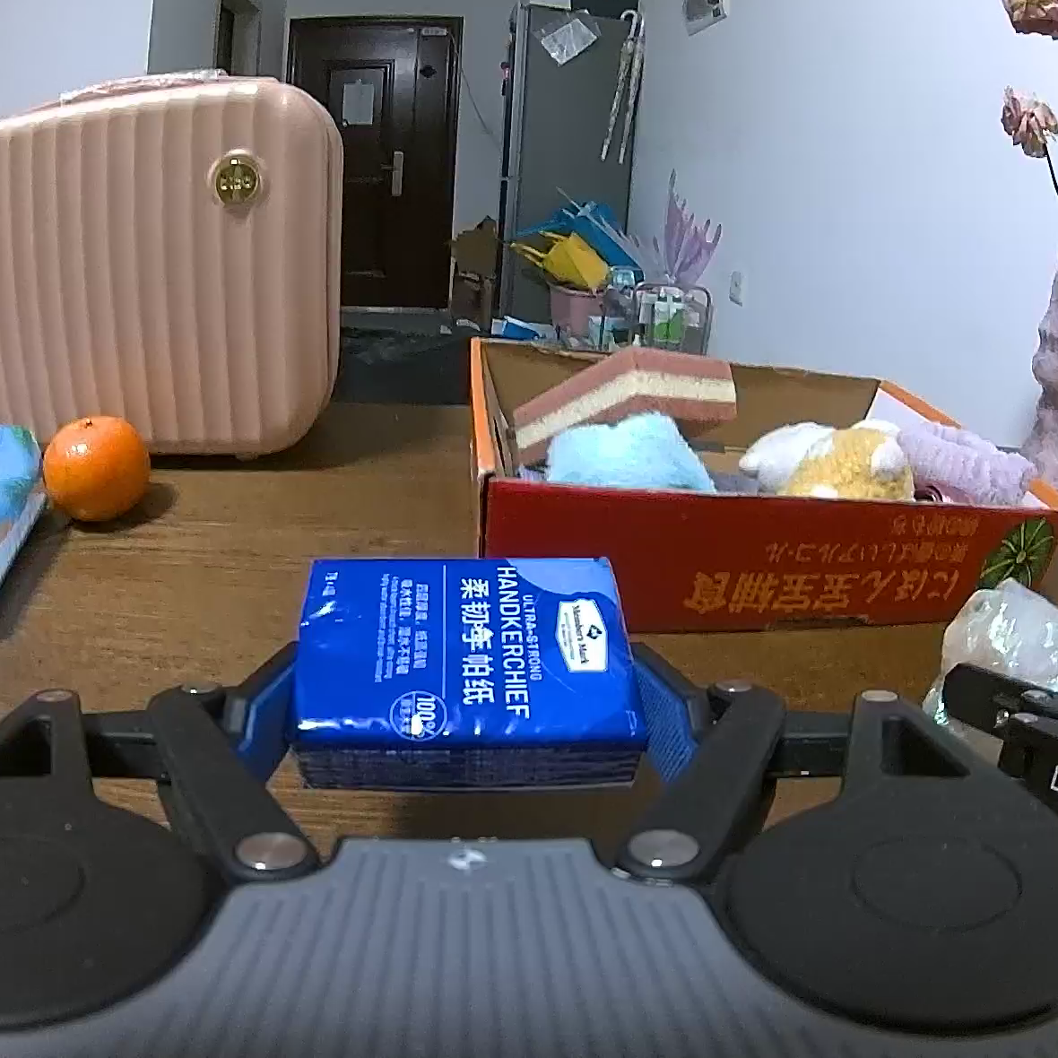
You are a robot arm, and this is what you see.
<question>choose one, left or right: which side of the blue handkerchief pack is the pink-and-cream layered sponge on in the picture?
(A) right
(B) left</question>
<answer>(A)</answer>
<question>In the wrist camera's frame, what's the left/right, up/down and forward/back translation from the light blue plush located at (621, 452) to the blue handkerchief pack located at (463, 655)?
(A) left by 2 inches, up by 2 inches, back by 5 inches
(B) right by 2 inches, down by 2 inches, back by 5 inches
(C) left by 2 inches, down by 2 inches, back by 5 inches
(D) right by 2 inches, up by 2 inches, back by 5 inches</question>
<answer>(C)</answer>
<question>What 3D move in camera directions (left/right, up/down, forward/back) takes the blue handkerchief pack located at (463, 655) to the position of the pink ribbed case located at (124, 270)?
(A) right by 8 inches, down by 6 inches, forward by 8 inches
(B) left by 8 inches, down by 6 inches, forward by 8 inches
(C) right by 8 inches, up by 6 inches, forward by 8 inches
(D) left by 8 inches, up by 6 inches, forward by 8 inches</question>
<answer>(D)</answer>
